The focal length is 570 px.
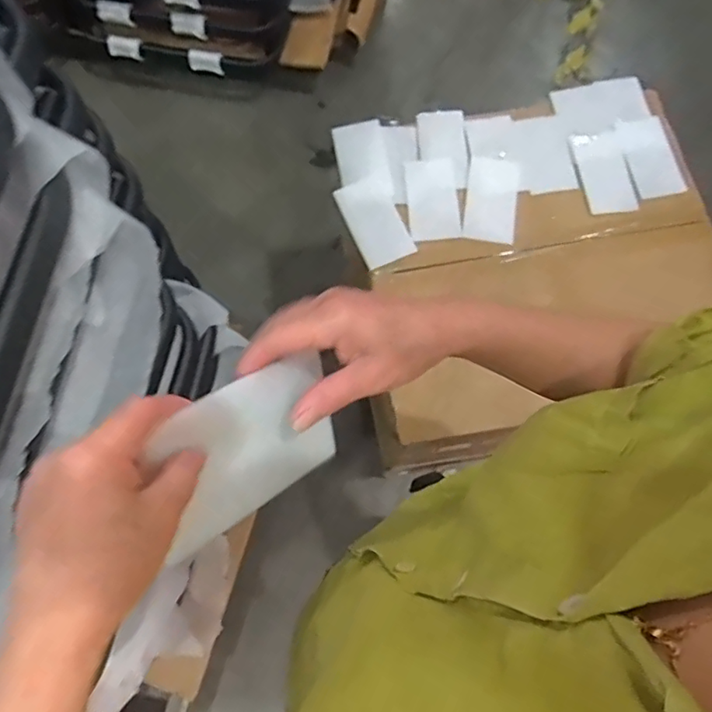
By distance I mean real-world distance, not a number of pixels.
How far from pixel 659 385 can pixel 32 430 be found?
0.471 metres

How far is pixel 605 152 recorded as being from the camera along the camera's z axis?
952mm

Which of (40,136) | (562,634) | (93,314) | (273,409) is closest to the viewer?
(562,634)

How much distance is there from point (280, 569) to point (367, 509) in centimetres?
23.8

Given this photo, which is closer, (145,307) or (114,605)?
(114,605)

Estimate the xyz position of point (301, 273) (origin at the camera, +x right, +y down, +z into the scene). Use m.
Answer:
(-0.158, -0.243, 1.680)

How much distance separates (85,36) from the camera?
1595 millimetres

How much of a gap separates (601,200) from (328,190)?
32.02 inches

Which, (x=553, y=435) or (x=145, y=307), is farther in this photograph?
(x=145, y=307)

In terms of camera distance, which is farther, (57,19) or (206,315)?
(57,19)

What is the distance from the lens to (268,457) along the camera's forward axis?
0.357m

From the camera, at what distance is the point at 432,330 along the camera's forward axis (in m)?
0.331

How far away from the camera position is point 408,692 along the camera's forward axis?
0.226m

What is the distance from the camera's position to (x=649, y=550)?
0.194 metres

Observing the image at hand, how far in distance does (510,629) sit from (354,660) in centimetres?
8.7

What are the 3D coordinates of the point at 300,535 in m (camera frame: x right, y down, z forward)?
(-0.125, 0.404, 1.293)

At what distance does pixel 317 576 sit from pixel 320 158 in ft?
3.624

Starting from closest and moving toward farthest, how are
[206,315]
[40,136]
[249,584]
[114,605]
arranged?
[114,605] < [40,136] < [206,315] < [249,584]

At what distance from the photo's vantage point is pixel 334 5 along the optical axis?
5.281 feet

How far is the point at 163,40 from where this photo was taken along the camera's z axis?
5.080ft

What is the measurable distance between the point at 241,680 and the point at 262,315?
947 mm

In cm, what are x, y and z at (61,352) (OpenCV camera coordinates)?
(-26.7, -0.3, 52.1)

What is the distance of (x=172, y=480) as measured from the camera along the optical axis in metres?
0.274
